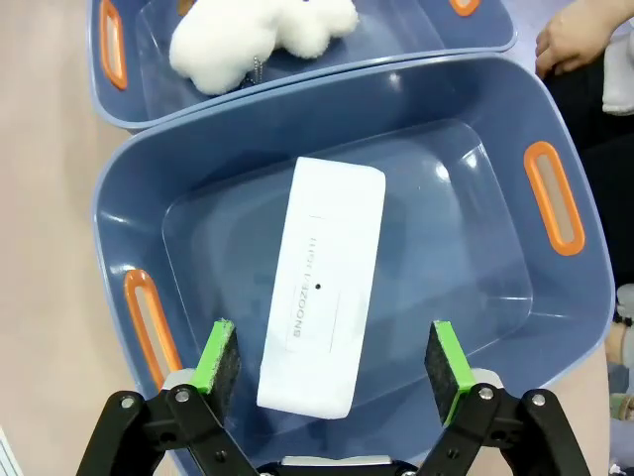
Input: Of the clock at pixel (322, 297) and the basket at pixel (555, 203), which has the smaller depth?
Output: That's the clock.
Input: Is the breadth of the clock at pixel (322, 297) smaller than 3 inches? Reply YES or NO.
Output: YES
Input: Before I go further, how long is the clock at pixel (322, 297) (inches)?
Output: 5.1 inches, roughly.
